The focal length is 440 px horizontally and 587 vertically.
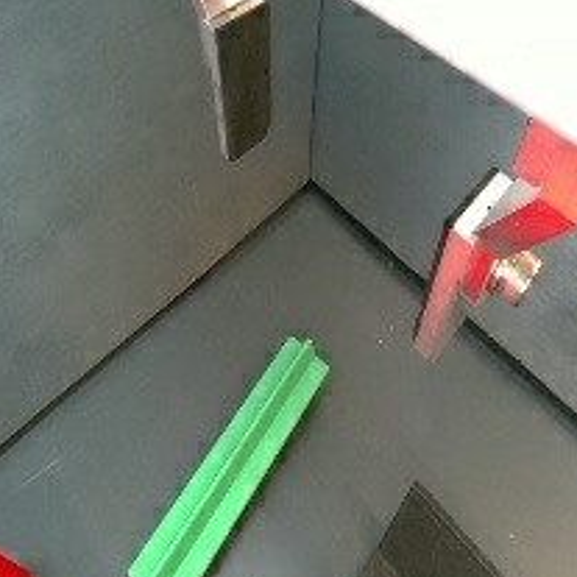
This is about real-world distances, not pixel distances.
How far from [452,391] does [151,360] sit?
223 mm

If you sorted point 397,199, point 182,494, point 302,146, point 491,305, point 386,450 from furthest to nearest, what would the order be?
1. point 302,146
2. point 397,199
3. point 491,305
4. point 386,450
5. point 182,494

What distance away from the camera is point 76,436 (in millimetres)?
301

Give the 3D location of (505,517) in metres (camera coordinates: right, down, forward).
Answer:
(0.138, 0.109, 0.267)

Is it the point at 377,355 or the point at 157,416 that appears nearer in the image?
the point at 157,416

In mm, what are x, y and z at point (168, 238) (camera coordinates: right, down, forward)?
(-93, -29, 344)

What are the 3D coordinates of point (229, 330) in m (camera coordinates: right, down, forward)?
(-0.045, 0.025, 0.341)

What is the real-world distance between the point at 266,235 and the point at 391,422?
6.47 inches

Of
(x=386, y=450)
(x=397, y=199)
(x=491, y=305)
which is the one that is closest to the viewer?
(x=386, y=450)

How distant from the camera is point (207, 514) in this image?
24.8 cm

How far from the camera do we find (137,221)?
33.2cm

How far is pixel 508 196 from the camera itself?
0.331 ft

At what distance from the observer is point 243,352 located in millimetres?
331

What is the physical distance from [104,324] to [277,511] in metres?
0.161

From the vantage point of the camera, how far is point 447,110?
13.58 inches

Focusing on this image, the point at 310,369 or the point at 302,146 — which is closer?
the point at 310,369

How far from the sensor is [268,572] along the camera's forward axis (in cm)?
25.6

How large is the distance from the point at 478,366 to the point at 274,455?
0.535 ft

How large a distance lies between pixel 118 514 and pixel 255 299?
15.2 cm

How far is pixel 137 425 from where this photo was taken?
30.4 centimetres

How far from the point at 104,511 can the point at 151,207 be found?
16.5 centimetres

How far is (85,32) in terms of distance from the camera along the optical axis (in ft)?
1.028

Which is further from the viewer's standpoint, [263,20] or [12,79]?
[12,79]
